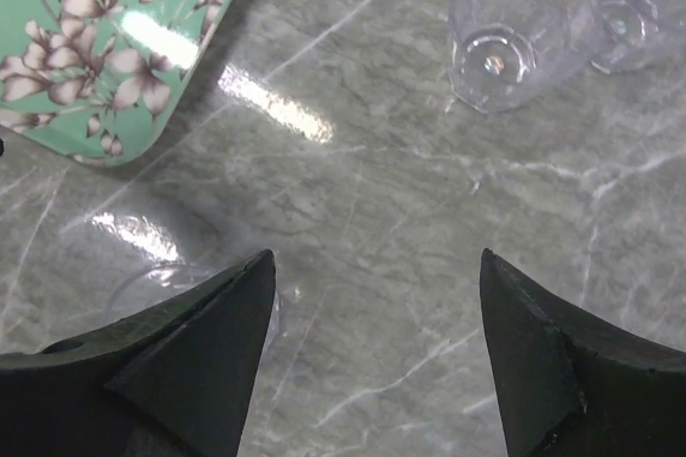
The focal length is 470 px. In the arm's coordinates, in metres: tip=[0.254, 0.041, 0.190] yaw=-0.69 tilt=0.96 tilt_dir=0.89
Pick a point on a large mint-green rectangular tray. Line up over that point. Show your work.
Large mint-green rectangular tray: at (114, 6)
Spot straight below the gripper: (387, 252)
Offset right in the picture: about -0.199 m
Offset up in the picture: about 0.175 m
Picture right, in the arm's axes = (cos(yaw), sin(yaw)) = (cos(-0.69), sin(-0.69)) = (0.771, -0.637)
Picture up, in the arm's axes = (-sin(yaw), cos(yaw)) = (0.637, 0.771)
Move = offset right * picture right + offset up * picture up = -0.199 * (0.771, -0.637) + 0.175 * (0.637, 0.771) = (-0.042, 0.262) m
New position = tip + move = (0.254, 0.041) + (-0.042, 0.262) = (0.212, 0.303) m
Length of the move = sqrt((-0.042)^2 + 0.262^2) = 0.265 m
Already lined up (within 0.02 m)? 0.265 >= 0.02, so no
